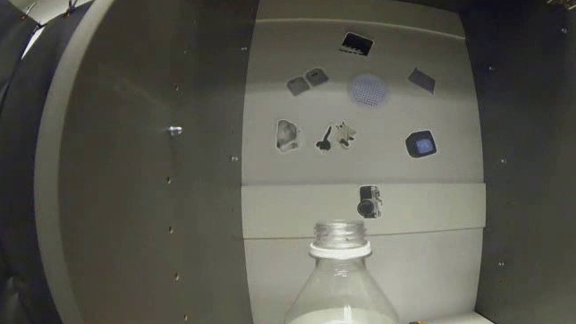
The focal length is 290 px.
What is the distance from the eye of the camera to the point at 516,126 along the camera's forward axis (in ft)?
0.91

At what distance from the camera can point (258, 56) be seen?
411mm

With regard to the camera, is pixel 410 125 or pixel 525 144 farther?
pixel 410 125

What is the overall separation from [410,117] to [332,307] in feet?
1.11

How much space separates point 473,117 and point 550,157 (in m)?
0.17

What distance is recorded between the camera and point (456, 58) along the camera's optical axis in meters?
0.39

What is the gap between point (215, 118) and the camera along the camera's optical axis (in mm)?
271

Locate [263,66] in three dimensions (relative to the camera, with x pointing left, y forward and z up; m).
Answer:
(0.041, 0.407, 0.162)

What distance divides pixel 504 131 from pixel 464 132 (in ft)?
0.24

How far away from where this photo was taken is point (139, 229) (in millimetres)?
132

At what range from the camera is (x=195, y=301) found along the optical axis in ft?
0.60

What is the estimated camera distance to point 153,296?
12.9cm

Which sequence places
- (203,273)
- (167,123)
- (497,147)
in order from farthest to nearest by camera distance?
(497,147), (203,273), (167,123)

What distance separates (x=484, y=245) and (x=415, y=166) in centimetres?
17.1

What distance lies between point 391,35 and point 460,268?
432mm

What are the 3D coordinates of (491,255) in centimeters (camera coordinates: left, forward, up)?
(-28.0, 30.2, -14.1)

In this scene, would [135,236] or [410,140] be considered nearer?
[135,236]

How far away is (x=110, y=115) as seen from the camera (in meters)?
0.11

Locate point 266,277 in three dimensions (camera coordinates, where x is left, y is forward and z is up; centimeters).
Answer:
(3.4, 35.3, -17.3)

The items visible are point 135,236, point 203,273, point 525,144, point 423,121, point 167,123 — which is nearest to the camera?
point 135,236

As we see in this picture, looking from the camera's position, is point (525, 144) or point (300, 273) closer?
point (525, 144)

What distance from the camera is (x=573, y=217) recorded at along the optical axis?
0.17 meters

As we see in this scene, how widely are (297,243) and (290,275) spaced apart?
52 millimetres
